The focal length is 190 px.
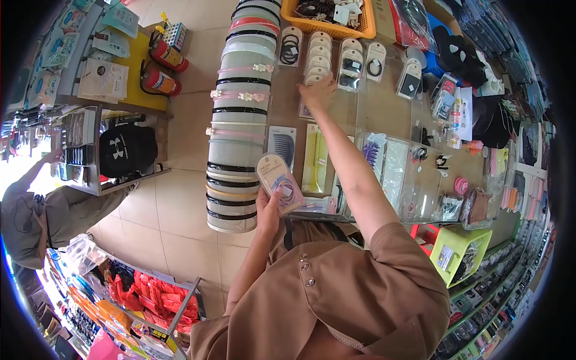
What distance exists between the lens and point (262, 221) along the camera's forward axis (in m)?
0.40

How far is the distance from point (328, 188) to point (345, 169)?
8.89 inches

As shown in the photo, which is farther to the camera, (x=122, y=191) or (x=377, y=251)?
(x=122, y=191)

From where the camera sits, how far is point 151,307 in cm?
111.1

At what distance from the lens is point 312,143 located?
1.779 feet

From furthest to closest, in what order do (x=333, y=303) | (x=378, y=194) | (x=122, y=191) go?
(x=122, y=191)
(x=378, y=194)
(x=333, y=303)

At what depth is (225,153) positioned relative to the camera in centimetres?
41.2

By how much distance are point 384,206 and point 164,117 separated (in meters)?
1.45

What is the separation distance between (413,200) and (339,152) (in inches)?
19.05

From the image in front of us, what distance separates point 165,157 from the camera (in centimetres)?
122.3

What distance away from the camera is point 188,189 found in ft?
4.21

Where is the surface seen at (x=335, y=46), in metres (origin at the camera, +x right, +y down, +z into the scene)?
(0.176, -0.427, 0.455)

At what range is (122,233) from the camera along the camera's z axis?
4.584 feet

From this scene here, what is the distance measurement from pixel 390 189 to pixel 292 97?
18.51 inches

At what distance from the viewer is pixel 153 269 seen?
1478 millimetres

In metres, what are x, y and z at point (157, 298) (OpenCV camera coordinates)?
(-1.146, 1.103, 1.173)

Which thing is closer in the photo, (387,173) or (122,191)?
(387,173)

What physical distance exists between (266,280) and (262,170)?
0.770 ft

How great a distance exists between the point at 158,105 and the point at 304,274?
4.655ft

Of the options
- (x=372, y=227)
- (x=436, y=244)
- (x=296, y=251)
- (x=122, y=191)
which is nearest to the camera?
(x=372, y=227)

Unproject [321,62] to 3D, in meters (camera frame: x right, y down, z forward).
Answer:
(0.119, -0.340, 0.442)

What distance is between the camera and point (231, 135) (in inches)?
15.74
